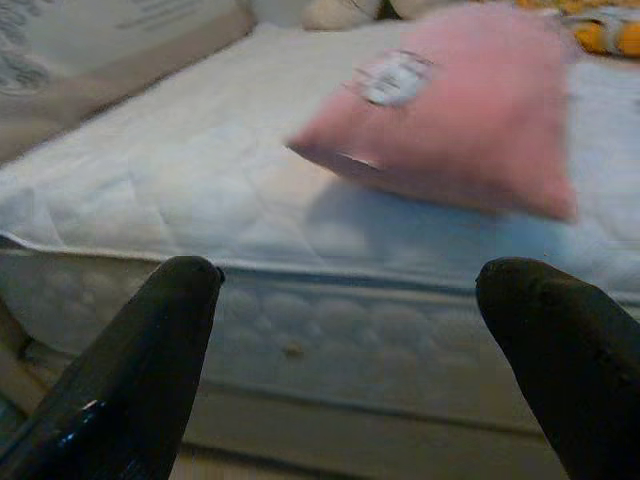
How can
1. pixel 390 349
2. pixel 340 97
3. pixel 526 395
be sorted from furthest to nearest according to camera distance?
pixel 390 349 → pixel 340 97 → pixel 526 395

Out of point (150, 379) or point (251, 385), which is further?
point (251, 385)

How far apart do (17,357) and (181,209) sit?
434 millimetres

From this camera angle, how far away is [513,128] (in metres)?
0.344

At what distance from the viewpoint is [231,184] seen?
21.06 inches

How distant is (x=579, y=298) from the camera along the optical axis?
7.1cm

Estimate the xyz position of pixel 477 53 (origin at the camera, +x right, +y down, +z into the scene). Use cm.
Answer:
(16.2, -18.7, 41.4)

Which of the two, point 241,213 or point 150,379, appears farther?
point 241,213

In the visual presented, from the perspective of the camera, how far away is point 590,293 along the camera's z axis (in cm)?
7.2

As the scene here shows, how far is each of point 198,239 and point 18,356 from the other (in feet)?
1.461

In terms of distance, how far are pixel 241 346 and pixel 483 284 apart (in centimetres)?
47.5

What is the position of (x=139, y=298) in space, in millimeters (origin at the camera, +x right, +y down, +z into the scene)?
(-33, 11, 77)

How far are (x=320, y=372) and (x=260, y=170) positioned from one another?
27.7 centimetres

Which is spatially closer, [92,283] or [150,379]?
[150,379]

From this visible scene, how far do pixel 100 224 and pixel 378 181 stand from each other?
365 millimetres

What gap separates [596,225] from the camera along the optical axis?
1.349 feet

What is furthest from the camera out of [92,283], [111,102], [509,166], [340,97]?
[111,102]

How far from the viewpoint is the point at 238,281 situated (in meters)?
0.476

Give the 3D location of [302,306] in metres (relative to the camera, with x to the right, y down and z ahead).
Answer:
(-0.018, 0.079, 0.472)

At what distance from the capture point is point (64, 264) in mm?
527

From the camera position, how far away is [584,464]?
6.9cm

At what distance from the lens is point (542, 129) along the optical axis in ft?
1.140

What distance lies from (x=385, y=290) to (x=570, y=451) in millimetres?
369
